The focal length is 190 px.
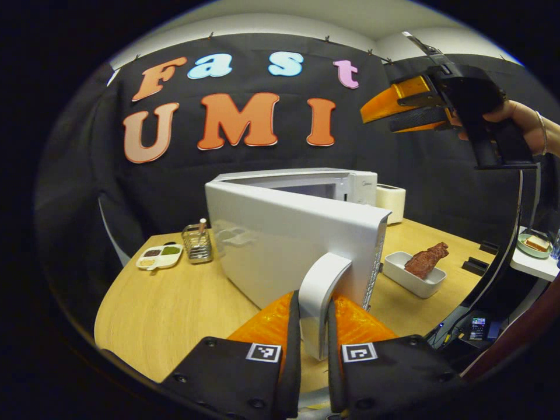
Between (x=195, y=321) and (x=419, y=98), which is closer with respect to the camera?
(x=419, y=98)

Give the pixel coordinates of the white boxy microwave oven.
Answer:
[310, 192]

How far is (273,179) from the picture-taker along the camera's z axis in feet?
1.280

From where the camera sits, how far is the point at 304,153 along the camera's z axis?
0.874 metres

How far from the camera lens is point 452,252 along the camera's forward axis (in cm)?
38.1

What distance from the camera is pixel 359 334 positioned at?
0.234 ft

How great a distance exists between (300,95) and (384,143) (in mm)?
628

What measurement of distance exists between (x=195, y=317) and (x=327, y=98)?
1143mm

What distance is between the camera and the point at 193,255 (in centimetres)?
50.1

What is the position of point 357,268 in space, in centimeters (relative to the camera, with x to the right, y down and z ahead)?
(5.2, 4.6, 11.4)

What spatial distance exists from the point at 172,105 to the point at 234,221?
82.3 cm

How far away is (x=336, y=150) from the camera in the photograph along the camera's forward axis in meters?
0.914

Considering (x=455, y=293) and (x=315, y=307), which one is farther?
(x=455, y=293)

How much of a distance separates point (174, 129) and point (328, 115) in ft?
2.533

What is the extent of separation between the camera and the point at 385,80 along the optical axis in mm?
869

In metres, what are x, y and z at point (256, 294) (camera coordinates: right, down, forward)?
(-0.045, 0.160, 0.282)

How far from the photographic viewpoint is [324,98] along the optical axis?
0.820 meters

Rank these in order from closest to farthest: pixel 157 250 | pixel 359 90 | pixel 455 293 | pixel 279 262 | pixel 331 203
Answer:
1. pixel 331 203
2. pixel 279 262
3. pixel 455 293
4. pixel 157 250
5. pixel 359 90
